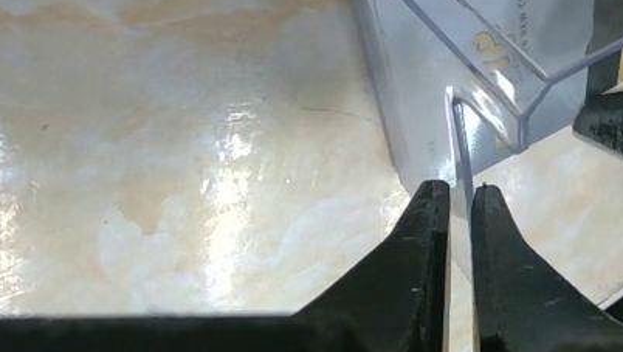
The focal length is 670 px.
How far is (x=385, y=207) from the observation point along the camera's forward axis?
0.652ft

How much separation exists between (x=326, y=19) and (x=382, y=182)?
6.2 cm

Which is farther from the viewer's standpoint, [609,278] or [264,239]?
[609,278]

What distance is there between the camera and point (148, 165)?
15.1 cm

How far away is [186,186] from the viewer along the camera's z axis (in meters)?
0.160

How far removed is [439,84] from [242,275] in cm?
7.5

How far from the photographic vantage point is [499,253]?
3.87 inches

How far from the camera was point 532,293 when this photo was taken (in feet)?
0.272

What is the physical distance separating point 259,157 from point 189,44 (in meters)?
0.038

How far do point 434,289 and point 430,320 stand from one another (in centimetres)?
1.1

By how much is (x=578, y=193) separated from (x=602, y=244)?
0.061m

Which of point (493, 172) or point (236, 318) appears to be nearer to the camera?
point (236, 318)

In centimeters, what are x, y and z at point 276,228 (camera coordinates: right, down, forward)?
(-0.8, 1.4, 18.4)

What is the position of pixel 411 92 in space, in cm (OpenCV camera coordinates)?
(2.5, -2.1, 16.7)

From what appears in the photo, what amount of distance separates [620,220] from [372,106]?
0.179m

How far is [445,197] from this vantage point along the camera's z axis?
130 millimetres

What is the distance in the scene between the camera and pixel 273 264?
0.195m

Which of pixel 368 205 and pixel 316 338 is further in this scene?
pixel 368 205

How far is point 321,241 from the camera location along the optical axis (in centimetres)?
19.7

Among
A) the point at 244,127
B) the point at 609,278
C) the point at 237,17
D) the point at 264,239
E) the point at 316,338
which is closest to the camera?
the point at 316,338

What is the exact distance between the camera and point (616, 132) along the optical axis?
140 millimetres

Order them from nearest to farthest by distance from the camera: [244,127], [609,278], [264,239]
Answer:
[244,127] < [264,239] < [609,278]

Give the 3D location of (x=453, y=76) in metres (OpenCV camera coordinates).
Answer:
(0.036, -0.025, 0.167)
